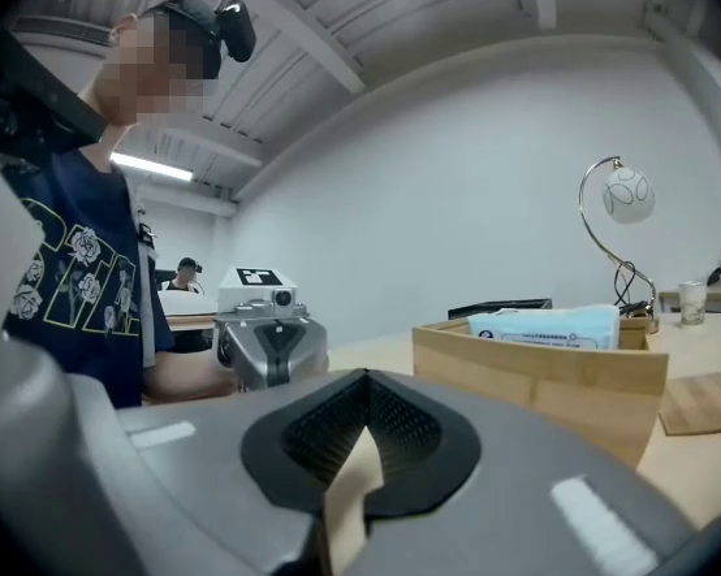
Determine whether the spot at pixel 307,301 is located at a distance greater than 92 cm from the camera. yep
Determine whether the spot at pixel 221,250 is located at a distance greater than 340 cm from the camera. nope
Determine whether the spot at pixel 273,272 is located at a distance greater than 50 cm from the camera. nope
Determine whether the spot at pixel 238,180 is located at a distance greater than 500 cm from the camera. nope
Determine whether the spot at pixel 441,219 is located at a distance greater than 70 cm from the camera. yep
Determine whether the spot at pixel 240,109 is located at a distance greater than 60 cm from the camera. yep
